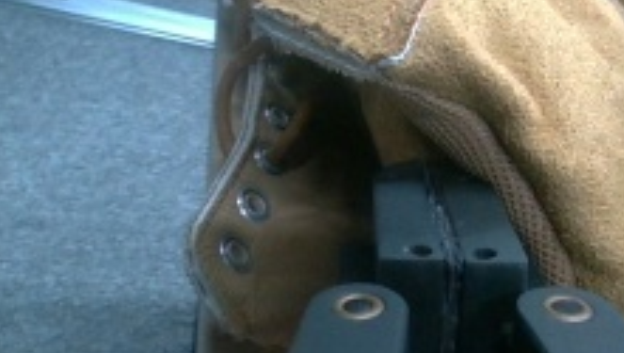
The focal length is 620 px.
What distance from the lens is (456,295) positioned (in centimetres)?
8.3

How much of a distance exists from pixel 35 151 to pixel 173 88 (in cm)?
27.8

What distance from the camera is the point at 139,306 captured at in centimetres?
85.4

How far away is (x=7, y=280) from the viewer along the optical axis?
83.0cm

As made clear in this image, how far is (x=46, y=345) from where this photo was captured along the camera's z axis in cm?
78.3

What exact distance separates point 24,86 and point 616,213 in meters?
1.114

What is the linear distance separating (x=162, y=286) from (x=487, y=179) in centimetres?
83.4

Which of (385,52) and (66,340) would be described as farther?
(66,340)

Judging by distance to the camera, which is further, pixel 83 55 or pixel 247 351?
pixel 83 55

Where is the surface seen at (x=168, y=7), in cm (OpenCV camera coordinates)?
(-29.3, -35.0, 134.9)

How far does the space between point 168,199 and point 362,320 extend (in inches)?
37.40

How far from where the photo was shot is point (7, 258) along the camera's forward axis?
33.50 inches

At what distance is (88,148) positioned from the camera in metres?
1.019

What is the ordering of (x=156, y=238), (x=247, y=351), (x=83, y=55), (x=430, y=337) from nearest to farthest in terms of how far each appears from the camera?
(x=430, y=337) < (x=247, y=351) < (x=156, y=238) < (x=83, y=55)

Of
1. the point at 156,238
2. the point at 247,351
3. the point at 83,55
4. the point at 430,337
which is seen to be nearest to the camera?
the point at 430,337

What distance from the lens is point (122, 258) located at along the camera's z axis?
897 mm

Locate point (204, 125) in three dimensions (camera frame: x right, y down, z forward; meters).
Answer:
(-0.186, -0.088, 1.131)

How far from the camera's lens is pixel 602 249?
0.299 feet

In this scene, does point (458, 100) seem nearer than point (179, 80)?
Yes

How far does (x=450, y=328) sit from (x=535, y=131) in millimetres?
34

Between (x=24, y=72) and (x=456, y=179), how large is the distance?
1123mm

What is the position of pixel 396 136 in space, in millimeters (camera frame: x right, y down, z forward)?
(16, -7, 112)

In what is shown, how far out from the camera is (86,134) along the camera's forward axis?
1036mm
